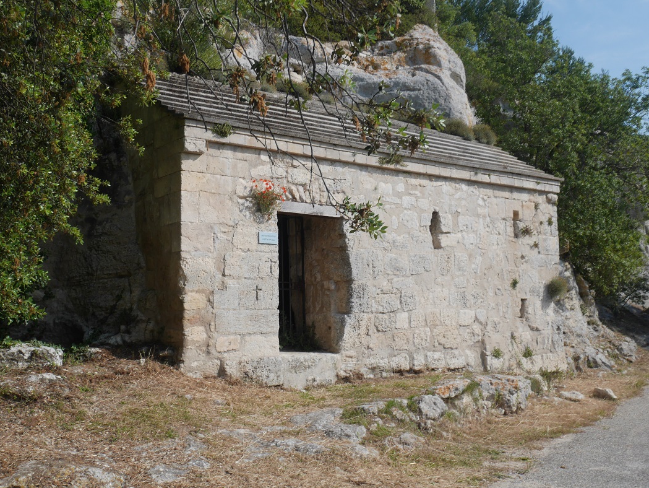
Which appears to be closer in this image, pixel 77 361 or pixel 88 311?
pixel 77 361

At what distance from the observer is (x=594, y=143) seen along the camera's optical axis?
1580 centimetres

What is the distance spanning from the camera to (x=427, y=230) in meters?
9.10

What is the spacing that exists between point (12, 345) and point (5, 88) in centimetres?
247

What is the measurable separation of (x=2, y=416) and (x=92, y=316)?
2.89m

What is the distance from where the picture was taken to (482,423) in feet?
22.7

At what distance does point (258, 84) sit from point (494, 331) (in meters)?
5.53

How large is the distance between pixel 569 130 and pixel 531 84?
5.60 feet

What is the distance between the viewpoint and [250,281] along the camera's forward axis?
727cm

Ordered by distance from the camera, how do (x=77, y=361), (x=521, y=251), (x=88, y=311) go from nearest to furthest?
(x=77, y=361), (x=88, y=311), (x=521, y=251)

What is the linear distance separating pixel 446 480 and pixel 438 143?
20.7ft

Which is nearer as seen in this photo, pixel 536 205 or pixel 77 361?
pixel 77 361

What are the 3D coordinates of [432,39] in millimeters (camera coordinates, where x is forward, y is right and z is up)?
(15678, 2610, 4937)

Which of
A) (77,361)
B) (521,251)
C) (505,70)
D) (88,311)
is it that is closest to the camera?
(77,361)

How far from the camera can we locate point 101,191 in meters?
8.10

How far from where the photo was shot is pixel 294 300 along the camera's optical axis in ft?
28.6

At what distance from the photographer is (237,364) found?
7038 mm

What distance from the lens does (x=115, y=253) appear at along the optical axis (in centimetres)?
783

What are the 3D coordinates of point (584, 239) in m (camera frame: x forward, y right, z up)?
(14.27, 5.64, 0.09)

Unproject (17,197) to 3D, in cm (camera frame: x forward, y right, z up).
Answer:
(541, -259, 39)

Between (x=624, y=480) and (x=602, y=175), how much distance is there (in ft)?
35.6

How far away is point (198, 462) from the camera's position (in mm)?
4558

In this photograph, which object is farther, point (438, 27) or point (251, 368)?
point (438, 27)
